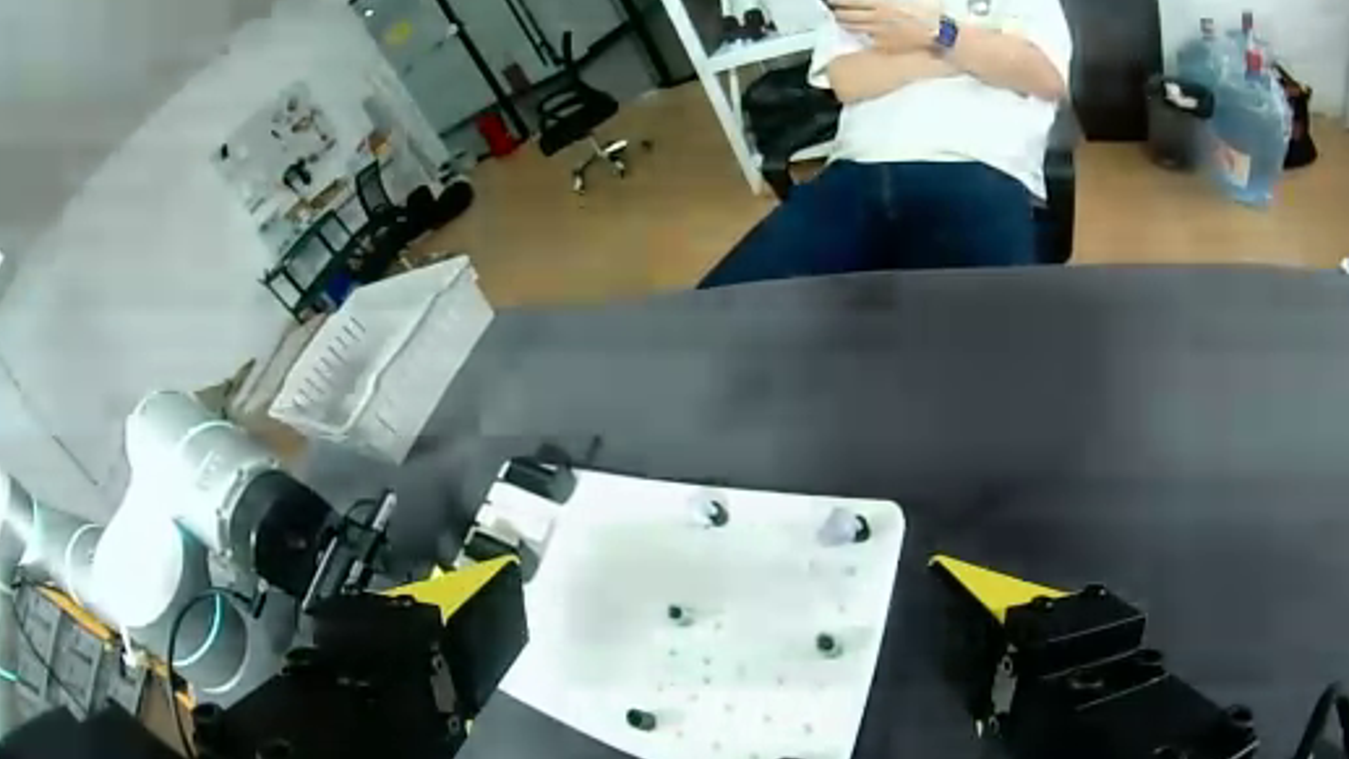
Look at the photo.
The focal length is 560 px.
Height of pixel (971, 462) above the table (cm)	0.0
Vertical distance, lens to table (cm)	25.9
